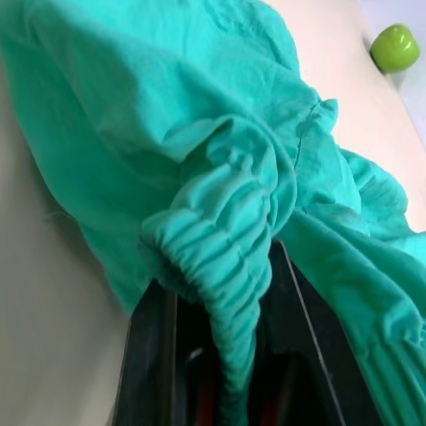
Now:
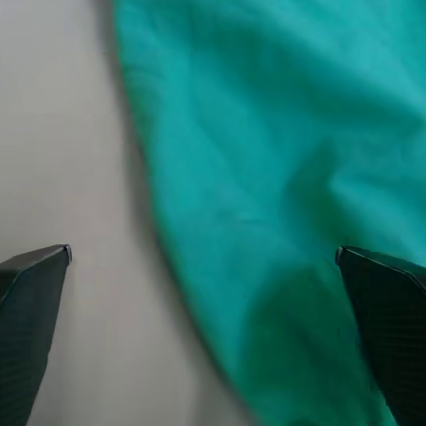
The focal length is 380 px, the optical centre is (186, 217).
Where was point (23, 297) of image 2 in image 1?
on the gripper
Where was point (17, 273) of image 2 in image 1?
on the gripper
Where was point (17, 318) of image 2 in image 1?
on the gripper
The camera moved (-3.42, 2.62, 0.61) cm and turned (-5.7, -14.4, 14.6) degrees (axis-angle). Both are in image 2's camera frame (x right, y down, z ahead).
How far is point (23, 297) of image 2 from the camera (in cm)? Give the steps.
Same point in image 1: it moves with the camera, so can't triangulate
Depth ≈ 7.4 cm
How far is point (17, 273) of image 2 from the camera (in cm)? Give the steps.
Same point in image 1: it moves with the camera, so can't triangulate
Depth ≈ 7.2 cm
